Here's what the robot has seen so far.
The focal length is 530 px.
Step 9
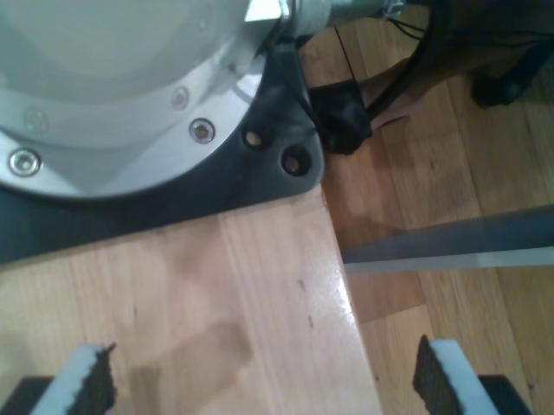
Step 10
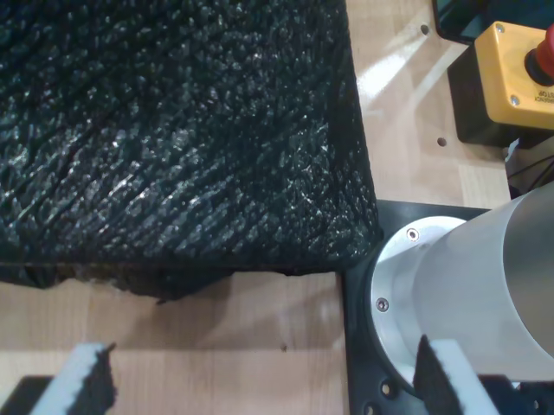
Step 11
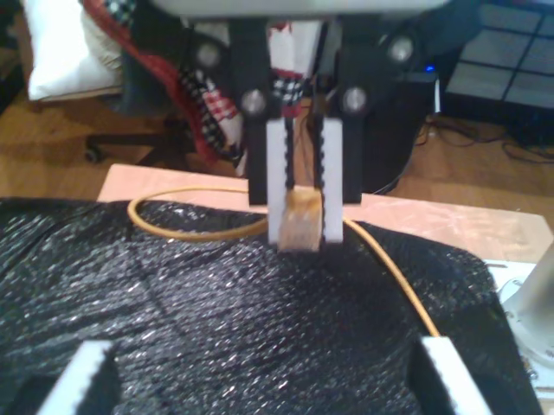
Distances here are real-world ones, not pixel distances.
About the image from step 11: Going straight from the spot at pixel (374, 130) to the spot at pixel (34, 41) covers 0.988 meters.
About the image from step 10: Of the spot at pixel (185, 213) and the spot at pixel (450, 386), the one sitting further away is the spot at pixel (185, 213).
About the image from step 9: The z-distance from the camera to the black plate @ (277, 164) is 0.194 meters.
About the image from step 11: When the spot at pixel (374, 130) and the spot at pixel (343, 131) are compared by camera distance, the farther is the spot at pixel (374, 130).
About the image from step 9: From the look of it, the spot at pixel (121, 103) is 0.097 meters from the camera.
